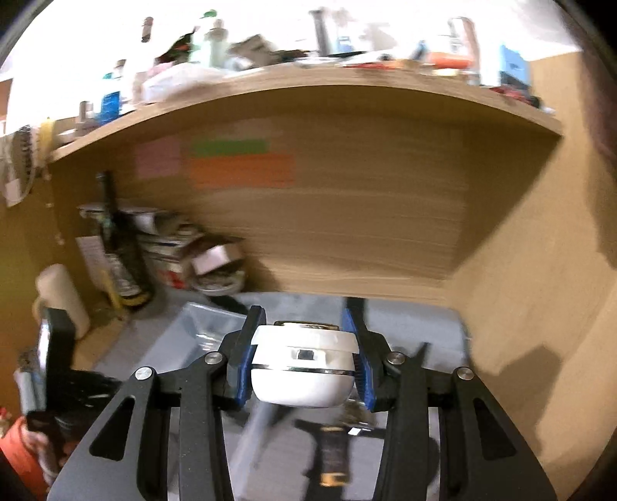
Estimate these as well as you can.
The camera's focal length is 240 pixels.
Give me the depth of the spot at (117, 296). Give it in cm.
Roughly 39.4 cm from the viewpoint.
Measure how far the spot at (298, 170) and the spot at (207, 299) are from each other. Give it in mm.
It's about 283 mm.
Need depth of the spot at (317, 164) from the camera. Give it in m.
I'd say 0.380 m.
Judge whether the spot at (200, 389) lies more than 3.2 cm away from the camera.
Yep
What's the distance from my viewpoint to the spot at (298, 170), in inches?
15.4 in.
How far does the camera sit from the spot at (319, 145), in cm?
Close to 36.3 cm.
